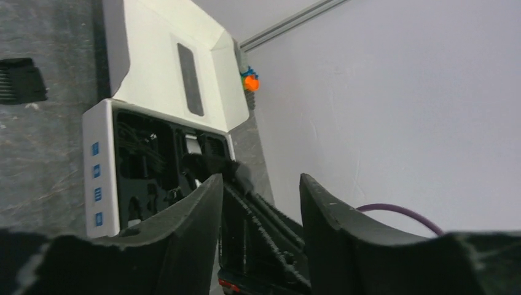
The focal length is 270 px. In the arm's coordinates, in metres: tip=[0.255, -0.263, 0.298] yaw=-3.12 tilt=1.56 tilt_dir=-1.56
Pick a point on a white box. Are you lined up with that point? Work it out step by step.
White box: pixel (93, 173)
Spot straight below the gripper: (15, 259)
Error right in the image ≈ 0.020 m
Error up in the image ≈ 0.104 m
Image right, in the arm's axes = (cos(yaw), sin(yaw)) = (cos(-3.12), sin(-3.12)) = (-1.000, -0.022)
Image up, in the arm's axes = (-sin(yaw), cos(yaw)) = (0.022, -1.000)
Move = error right * image right + error up * image up = 0.020 * (-1.000, -0.022) + 0.104 * (0.022, -1.000) = (-0.018, -0.104) m
Target = tip + move = (0.255, -0.263) + (-0.018, -0.104) = (0.237, -0.367) m
Distance to move = sqrt((-0.018)^2 + (-0.104)^2) = 0.106 m
Lined up (within 0.02 m)? 0.106 >= 0.02, so no
